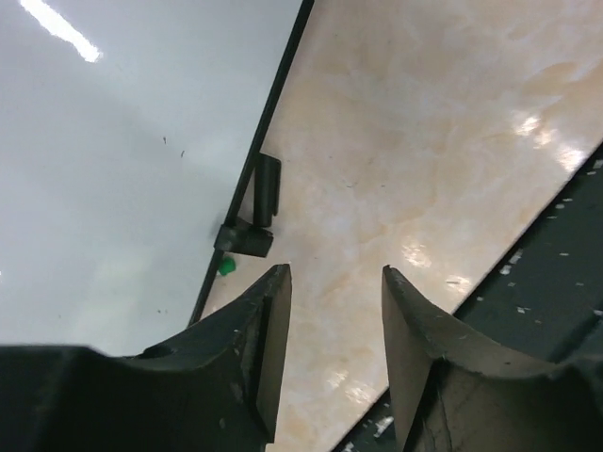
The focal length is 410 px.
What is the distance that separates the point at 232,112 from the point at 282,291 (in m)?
0.109

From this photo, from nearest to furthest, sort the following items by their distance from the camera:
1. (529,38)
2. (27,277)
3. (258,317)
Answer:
(258,317), (27,277), (529,38)

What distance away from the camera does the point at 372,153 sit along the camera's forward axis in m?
0.228

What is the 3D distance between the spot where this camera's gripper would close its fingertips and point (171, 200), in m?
0.095

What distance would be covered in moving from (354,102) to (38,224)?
0.528 feet

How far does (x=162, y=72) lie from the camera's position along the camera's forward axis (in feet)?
0.571

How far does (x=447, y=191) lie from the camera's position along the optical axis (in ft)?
0.737

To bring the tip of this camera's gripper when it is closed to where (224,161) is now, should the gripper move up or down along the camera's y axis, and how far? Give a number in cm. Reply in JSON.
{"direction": "up", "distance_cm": 5.2}

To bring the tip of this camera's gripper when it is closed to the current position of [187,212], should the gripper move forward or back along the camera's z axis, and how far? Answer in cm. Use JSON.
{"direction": "forward", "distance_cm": 5.8}

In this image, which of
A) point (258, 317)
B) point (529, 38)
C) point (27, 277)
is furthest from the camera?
point (529, 38)

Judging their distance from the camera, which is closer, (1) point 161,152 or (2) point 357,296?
(1) point 161,152

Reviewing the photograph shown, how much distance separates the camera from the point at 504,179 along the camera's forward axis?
21.9 cm

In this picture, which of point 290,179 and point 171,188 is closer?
point 171,188

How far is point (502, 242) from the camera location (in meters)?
0.224

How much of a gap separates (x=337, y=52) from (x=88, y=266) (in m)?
0.165

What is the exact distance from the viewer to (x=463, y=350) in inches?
2.93

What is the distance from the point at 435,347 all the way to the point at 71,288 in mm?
172

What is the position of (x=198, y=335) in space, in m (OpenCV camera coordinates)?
(-0.021, 0.023, 0.086)

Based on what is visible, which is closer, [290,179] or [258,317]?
[258,317]

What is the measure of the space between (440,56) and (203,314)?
0.204 m

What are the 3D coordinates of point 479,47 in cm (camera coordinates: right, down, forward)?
(9.5, -9.6, 21.0)

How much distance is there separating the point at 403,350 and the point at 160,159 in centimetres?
14.2

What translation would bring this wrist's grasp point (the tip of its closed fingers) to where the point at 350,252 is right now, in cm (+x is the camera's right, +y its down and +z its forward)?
(1.7, -0.4, 9.0)

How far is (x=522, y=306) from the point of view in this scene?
0.225 metres

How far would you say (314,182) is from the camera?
23.5 centimetres

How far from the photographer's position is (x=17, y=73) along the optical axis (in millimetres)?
148

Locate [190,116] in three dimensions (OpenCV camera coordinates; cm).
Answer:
(-5.0, -5.0, 18.8)
